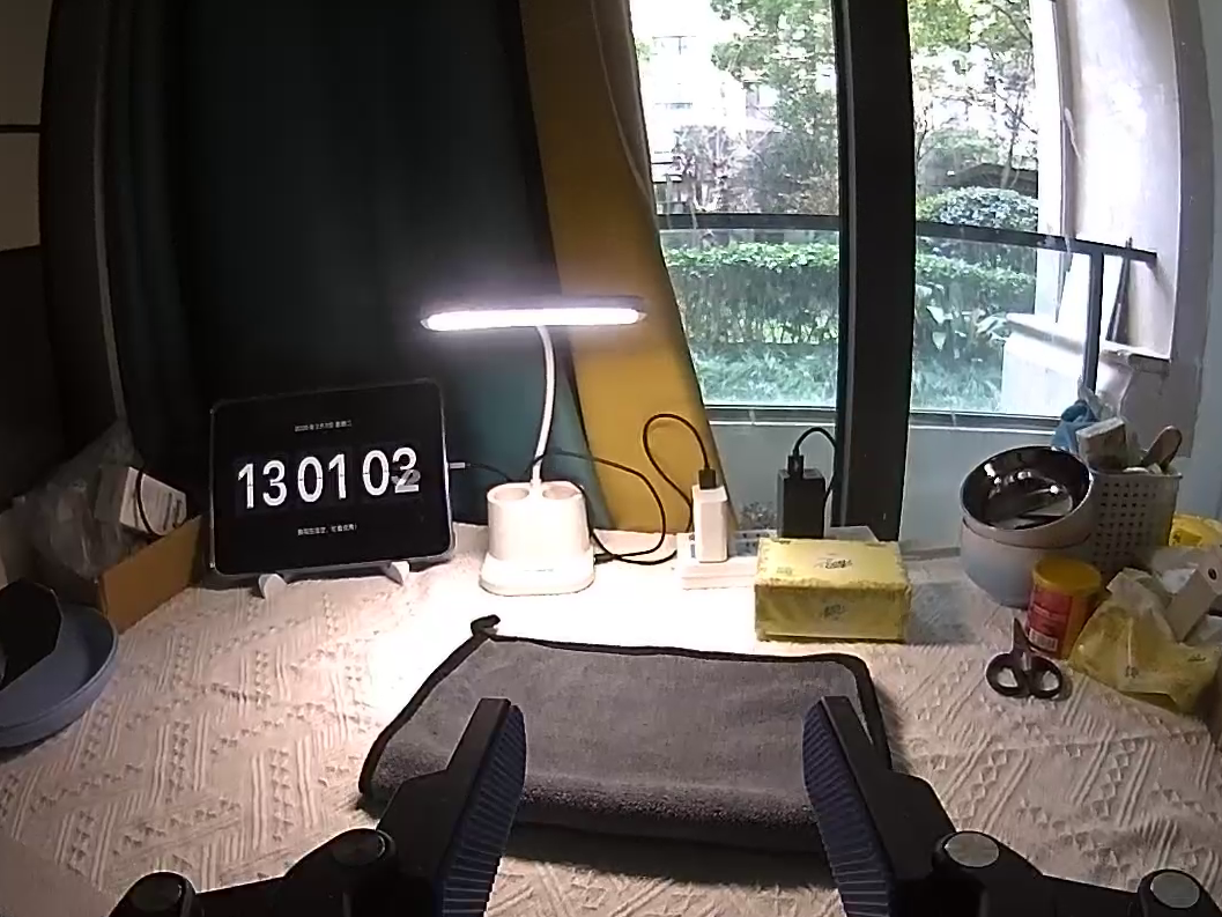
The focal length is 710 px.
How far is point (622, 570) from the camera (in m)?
0.672
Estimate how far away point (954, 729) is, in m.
0.423
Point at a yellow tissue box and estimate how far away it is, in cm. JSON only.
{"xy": [817, 590], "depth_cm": 52.4}
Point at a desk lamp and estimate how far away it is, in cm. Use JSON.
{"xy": [541, 548], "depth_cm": 65.1}
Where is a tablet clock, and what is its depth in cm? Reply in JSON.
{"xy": [328, 481], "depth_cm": 64.3}
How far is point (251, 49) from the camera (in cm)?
52.0
